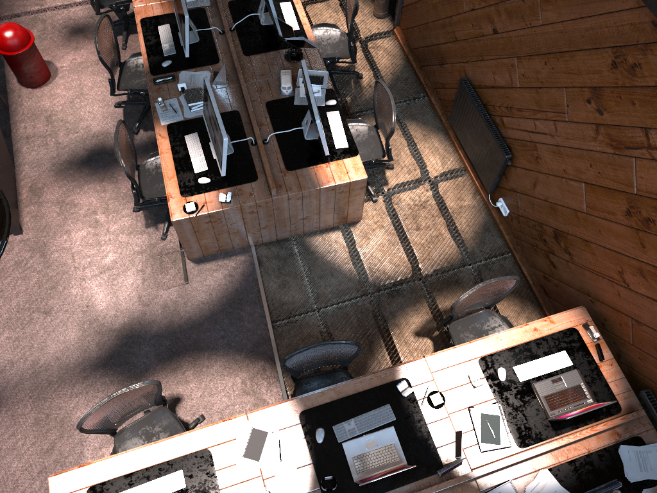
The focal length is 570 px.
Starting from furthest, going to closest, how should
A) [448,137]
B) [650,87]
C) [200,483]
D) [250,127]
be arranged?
[448,137], [250,127], [200,483], [650,87]

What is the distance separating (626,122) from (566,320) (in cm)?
157

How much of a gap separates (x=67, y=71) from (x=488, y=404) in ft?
18.9

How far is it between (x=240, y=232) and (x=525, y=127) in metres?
2.67

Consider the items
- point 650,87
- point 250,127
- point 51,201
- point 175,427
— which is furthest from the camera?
point 51,201

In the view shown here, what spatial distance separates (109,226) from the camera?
5596mm

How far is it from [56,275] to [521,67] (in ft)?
14.9

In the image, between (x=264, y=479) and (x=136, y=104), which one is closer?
(x=264, y=479)

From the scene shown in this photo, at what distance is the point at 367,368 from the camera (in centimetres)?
498

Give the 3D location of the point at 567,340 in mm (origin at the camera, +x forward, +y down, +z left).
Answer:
(4350, 719, -1827)

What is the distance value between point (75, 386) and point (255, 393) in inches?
60.3

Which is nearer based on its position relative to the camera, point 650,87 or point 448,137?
point 650,87

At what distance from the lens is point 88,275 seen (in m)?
5.34

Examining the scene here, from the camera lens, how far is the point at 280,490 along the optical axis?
12.5 ft

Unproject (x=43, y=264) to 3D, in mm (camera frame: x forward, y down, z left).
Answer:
(5385, 173, 2693)

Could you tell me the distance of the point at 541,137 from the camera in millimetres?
4649

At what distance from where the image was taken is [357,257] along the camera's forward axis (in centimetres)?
550

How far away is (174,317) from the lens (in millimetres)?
5162

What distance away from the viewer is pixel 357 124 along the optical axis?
5.65 meters

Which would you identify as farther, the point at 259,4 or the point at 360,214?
the point at 259,4

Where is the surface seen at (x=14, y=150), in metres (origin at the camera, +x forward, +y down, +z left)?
(6.01, -1.01, 3.32)

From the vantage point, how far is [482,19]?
5.04 metres

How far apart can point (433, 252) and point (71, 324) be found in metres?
3.42
